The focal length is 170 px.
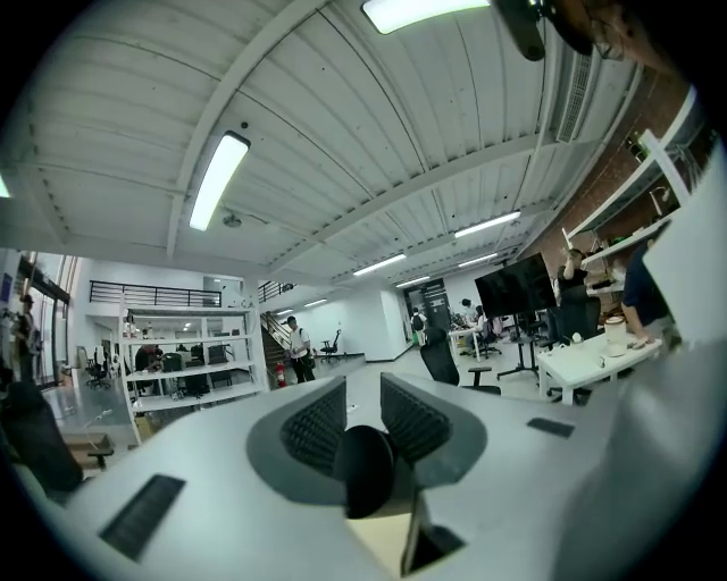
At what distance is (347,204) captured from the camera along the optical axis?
2302mm

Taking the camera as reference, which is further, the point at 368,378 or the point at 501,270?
the point at 368,378

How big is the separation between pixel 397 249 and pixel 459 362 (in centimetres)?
321.3

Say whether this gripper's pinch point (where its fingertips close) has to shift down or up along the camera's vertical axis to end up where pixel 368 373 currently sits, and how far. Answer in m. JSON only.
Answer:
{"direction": "down", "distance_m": 2.293}

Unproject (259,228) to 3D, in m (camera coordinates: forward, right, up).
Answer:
(2.302, -1.565, 0.953)

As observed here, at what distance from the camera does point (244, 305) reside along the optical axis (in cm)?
280.9

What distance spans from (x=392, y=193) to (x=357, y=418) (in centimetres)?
332.0

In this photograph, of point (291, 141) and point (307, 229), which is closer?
point (291, 141)

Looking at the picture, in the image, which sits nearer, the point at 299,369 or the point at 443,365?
the point at 443,365

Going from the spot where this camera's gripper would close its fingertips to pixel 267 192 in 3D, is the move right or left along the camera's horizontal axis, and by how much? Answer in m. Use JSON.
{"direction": "left", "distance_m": 1.124}

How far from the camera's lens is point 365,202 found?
7.622 feet

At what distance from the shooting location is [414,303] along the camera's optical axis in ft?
17.13

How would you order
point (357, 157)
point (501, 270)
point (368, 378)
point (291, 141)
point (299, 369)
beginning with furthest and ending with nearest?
point (368, 378) → point (299, 369) → point (501, 270) → point (357, 157) → point (291, 141)

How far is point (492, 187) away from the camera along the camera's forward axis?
85.41 inches

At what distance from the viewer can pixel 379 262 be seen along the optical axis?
360.3cm

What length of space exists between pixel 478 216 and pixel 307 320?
611.5 cm

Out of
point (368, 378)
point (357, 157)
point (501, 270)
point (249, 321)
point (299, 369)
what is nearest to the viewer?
point (357, 157)

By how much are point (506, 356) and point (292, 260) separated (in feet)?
16.35

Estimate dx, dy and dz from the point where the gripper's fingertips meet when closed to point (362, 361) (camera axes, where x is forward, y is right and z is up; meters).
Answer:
(5.543, -0.001, -2.364)

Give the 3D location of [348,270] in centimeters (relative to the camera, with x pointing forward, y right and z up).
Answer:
(507.6, -43.4, 61.4)

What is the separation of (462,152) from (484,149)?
0.905ft

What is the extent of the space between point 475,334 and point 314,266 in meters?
4.25

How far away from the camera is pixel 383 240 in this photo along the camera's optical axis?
3573 mm

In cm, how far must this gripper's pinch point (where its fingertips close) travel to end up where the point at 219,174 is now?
170.1

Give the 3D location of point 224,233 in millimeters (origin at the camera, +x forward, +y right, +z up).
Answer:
(2124, -2096, 883)

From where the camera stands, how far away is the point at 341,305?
5868 mm

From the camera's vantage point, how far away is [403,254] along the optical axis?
11.242ft
